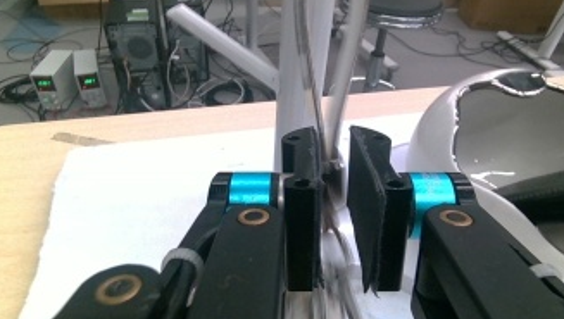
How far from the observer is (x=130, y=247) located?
0.256 metres

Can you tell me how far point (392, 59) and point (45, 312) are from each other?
1.969m

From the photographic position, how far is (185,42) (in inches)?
59.71

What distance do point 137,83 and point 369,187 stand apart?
56.40 inches

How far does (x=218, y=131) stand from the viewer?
377 mm

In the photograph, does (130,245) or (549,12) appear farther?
(549,12)

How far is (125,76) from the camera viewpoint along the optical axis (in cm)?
134.1

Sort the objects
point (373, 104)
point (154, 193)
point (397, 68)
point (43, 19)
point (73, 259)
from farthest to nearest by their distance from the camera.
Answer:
point (43, 19) → point (397, 68) → point (373, 104) → point (154, 193) → point (73, 259)

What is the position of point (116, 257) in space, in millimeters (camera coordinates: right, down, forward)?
(-108, 64, 250)

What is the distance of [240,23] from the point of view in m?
2.063

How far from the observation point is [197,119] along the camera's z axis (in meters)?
0.396

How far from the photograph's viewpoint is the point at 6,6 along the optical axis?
7.158ft

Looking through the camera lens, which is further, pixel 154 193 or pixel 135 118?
pixel 135 118

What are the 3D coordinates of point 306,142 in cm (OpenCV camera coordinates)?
(0.7, -0.5, 10.5)

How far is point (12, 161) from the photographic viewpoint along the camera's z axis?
333 mm

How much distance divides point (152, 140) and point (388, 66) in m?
1.589

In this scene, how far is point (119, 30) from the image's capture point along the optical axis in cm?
126.2

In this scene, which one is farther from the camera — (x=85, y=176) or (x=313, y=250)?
(x=85, y=176)

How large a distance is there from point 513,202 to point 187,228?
0.206m

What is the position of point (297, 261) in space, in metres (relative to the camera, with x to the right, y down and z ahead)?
(0.004, 0.024, 0.088)

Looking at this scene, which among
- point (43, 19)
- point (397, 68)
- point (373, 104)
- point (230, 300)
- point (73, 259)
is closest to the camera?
point (230, 300)

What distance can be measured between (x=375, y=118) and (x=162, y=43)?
1192mm

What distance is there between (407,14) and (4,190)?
39.94 inches
